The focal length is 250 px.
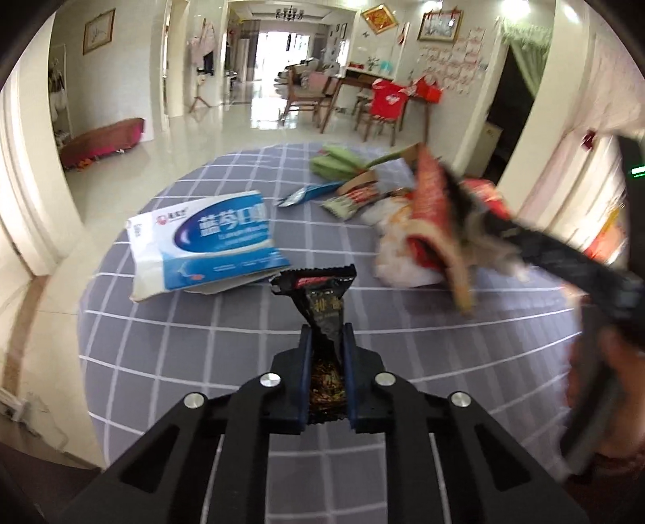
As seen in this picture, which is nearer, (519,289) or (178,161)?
(519,289)

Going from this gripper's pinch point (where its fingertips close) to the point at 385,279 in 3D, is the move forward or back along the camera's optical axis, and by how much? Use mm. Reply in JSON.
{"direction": "forward", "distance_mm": 49}

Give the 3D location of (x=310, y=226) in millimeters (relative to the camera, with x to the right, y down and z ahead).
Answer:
(-12, -37, 213)

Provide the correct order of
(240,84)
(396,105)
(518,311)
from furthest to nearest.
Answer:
(240,84) > (396,105) > (518,311)

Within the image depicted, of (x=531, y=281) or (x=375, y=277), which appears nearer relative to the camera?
(x=375, y=277)

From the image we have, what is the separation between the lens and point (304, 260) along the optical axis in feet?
0.608

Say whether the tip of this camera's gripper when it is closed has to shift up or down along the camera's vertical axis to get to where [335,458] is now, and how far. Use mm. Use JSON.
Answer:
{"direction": "down", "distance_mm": 63}

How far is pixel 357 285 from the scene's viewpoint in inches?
6.94

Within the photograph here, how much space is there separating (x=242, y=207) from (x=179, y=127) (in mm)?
3263

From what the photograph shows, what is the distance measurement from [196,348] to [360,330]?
3.99 inches

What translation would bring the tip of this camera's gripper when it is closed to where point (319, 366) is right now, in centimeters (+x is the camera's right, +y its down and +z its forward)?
(-0.2, 0.7, -3.0)

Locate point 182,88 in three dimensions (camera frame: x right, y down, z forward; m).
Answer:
(-2.053, -2.610, 2.413)

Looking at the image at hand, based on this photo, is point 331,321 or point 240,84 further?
point 240,84

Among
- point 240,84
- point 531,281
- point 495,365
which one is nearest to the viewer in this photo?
point 495,365

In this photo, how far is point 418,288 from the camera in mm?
182

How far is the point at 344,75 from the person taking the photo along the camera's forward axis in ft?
9.952

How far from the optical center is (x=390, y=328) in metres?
0.154

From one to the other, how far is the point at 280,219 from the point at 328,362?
14.6cm

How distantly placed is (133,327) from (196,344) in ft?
0.170

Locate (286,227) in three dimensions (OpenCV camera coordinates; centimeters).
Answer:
(-3.2, -3.6, 20.8)

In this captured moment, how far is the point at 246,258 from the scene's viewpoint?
164mm

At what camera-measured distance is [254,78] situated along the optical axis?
3.669 metres

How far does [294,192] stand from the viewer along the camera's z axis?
24.4 centimetres

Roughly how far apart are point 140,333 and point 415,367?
0.582ft

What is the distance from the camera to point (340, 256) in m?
0.193

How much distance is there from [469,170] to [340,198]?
2.959 meters

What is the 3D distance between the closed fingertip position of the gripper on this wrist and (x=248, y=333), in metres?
0.046
